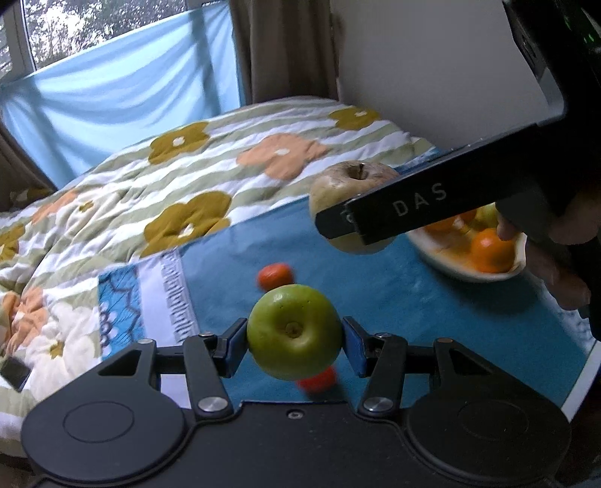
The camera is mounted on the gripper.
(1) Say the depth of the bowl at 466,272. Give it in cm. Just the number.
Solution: 25.9
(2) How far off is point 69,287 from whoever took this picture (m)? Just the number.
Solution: 0.579
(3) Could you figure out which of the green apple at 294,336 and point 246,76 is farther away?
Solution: point 246,76
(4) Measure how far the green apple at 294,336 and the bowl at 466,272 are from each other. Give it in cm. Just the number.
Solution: 22.9
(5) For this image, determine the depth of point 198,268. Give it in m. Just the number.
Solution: 0.333
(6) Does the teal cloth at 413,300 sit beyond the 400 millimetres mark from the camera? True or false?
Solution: False
